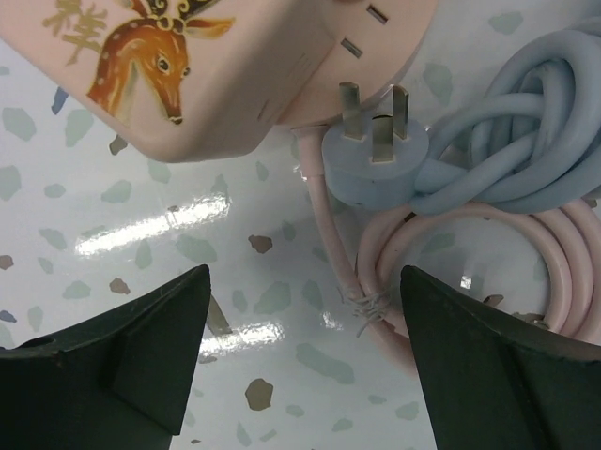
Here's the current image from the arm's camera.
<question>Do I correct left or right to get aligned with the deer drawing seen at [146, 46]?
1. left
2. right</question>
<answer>1</answer>
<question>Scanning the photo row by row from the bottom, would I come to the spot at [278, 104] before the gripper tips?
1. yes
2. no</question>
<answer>2</answer>
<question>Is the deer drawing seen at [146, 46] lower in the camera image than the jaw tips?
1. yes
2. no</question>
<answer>2</answer>
